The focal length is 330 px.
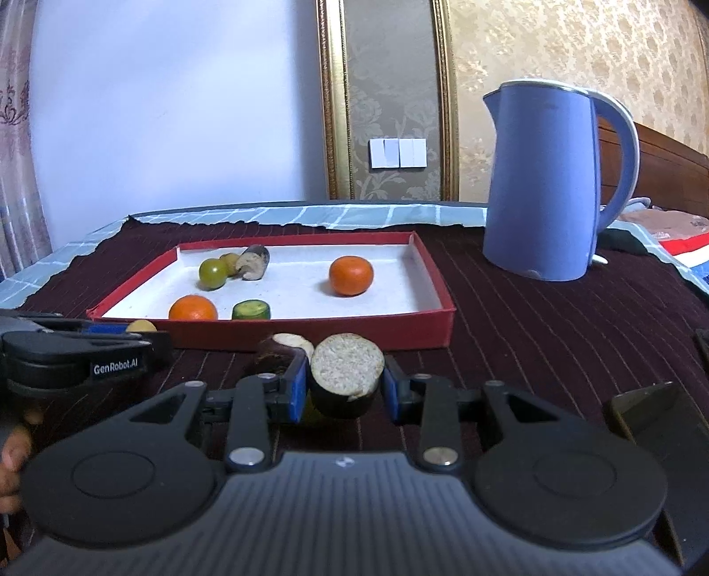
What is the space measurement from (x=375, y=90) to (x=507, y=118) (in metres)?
0.655

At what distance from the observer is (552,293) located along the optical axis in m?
0.295

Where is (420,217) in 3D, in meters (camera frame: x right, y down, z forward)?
(0.134, -0.110, 0.563)

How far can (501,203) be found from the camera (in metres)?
0.351

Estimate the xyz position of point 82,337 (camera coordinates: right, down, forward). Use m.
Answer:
(-0.127, 0.028, 0.122)

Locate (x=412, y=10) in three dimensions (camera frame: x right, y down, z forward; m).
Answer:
(0.207, -0.821, 0.742)

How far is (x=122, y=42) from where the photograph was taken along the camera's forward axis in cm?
75.8

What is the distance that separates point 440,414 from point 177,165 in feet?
3.811

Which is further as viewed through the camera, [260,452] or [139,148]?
[139,148]

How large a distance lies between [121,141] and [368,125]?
0.880m

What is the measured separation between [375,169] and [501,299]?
730 millimetres

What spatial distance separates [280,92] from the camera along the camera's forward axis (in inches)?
35.64

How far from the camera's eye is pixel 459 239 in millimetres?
451

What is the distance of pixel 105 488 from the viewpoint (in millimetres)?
38

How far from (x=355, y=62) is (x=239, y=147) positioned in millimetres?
452

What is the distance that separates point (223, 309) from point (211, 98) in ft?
3.004

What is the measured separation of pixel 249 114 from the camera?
931mm

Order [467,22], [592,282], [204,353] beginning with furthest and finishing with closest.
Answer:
[467,22]
[592,282]
[204,353]

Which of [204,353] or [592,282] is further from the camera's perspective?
[592,282]

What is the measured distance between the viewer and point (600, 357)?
0.195 meters

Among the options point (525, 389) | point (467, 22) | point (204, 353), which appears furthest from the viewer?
point (467, 22)

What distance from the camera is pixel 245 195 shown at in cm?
103.6

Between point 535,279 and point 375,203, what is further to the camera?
point 375,203
